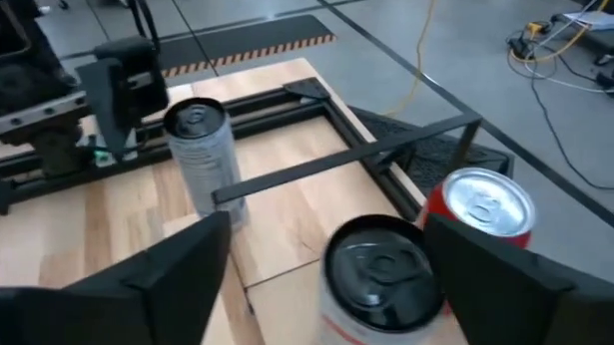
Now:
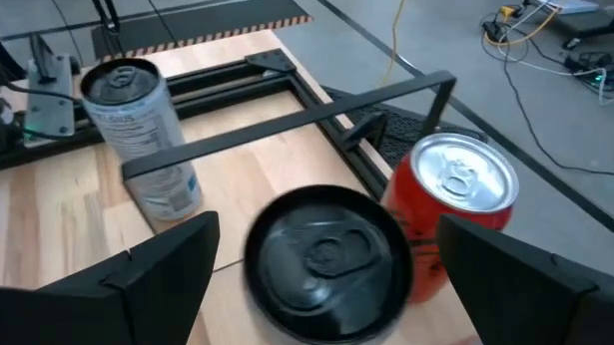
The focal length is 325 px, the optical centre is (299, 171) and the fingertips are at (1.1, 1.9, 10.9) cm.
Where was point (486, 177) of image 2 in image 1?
[508, 206]
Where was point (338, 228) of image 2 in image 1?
[392, 248]
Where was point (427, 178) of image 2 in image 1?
[456, 207]
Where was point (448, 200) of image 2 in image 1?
[475, 226]
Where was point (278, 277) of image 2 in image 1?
[348, 282]
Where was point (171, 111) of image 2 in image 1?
[232, 142]
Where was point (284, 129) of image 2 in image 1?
[332, 165]
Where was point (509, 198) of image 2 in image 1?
[528, 225]
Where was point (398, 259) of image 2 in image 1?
[437, 273]
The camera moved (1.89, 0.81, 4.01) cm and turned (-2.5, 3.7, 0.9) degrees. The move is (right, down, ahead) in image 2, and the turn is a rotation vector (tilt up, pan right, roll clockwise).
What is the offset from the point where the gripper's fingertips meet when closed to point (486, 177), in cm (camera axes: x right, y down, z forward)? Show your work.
Match in image 1: (508, 206)
Lens distortion: small
With the camera's turn undone = (508, 206) rotated by (2.5, -3.7, -0.9) degrees = (479, 188)
Shift in y = 188 - 177 = 11 px
Pixels from centre = 188 - 171 = 17 px
Depth = (focal length · move down - pixels from centre · move ahead) / shift = (325 · 0.81 - 17 · 4.01) / 11 = (263.25 - 68.17) / 11 = 195.08 / 11 = 17.7 cm
Right of the camera = (x - centre x) · depth / focal length = (486 - 299) · 17.7 / 325 = 10.2 cm
Down from the camera = (y - centre y) · depth / focal length = (177 - 171) · 17.7 / 325 = 0.3 cm
Offset = (right, down, depth) - fingertips = (10.2, 0.3, 17.7) - (1.1, 1.9, 10.9) = (9.1, -1.6, 6.8) cm
Between the fingers? no
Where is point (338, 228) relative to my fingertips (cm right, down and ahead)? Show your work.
Match in image 1: (392, 248)
Lens distortion: small
With the camera's turn undone = (392, 248) rotated by (2.5, -3.7, -0.9) degrees = (370, 231)
Shift in x = 370 - 338 = 32 px
Pixels from centre = 370 - 299 = 71 px
Depth = (focal length · move right - pixels from centre · move ahead) / shift = (325 · 1.89 - 71 · 4.01) / 32 = (614.25 - 284.71) / 32 = 329.54 / 32 = 10.3 cm
Right of the camera = (x - centre x) · depth / focal length = (338 - 299) · 10.3 / 325 = 1.2 cm
Down from the camera = (y - centre y) · depth / focal length = (228 - 171) · 10.3 / 325 = 1.8 cm
Offset = (right, down, depth) - fingertips = (1.2, 1.8, 10.3) - (1.1, 1.9, 10.9) = (0.1, -0.1, -0.6) cm
Between the fingers? yes
